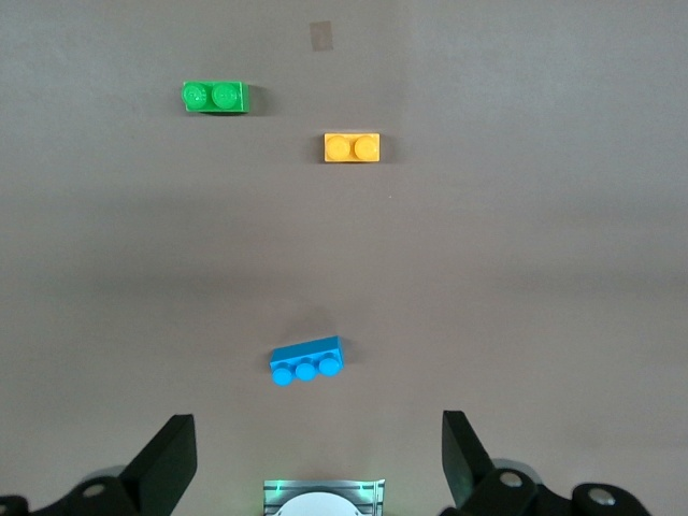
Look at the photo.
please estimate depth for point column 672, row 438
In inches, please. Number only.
26.0

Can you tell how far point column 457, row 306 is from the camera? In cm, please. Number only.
58.0

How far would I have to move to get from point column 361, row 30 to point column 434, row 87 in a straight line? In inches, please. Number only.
4.2

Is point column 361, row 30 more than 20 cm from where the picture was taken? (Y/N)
Y

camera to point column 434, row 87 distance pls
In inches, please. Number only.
19.3

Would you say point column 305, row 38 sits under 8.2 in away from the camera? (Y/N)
N

